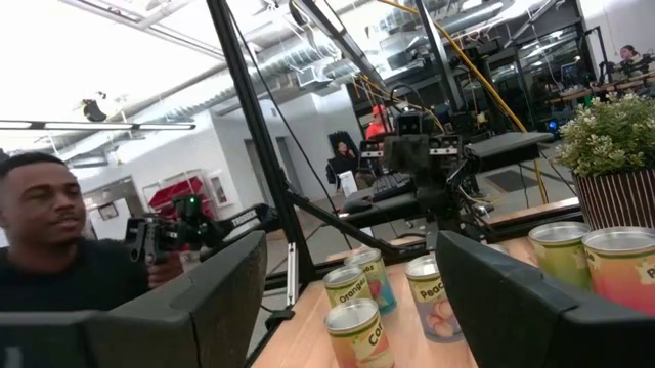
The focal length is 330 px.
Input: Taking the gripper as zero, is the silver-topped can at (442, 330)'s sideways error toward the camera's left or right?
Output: Right.
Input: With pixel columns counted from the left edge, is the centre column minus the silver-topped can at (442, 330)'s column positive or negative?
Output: Negative.
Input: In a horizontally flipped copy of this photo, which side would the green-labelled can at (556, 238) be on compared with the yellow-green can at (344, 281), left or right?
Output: Left.
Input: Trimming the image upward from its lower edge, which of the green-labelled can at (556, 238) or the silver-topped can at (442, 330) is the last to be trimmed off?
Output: The green-labelled can.
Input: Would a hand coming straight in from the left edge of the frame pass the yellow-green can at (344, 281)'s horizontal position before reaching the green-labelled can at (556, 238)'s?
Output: Yes.
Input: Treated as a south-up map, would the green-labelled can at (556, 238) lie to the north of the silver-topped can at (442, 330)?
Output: No.
